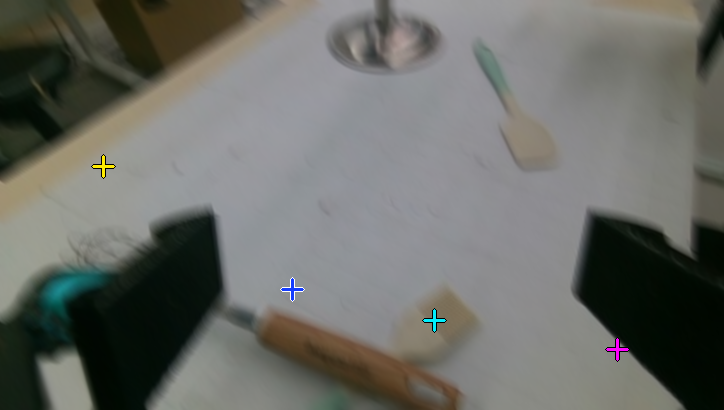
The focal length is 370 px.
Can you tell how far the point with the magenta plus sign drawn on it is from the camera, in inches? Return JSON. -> {"result_in": 8.8}
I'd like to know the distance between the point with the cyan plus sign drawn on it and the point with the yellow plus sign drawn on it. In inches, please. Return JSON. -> {"result_in": 13.5}
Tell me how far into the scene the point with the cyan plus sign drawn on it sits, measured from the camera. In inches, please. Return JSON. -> {"result_in": 9.4}
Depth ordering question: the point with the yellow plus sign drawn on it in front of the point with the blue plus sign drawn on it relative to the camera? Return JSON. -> {"result": false}
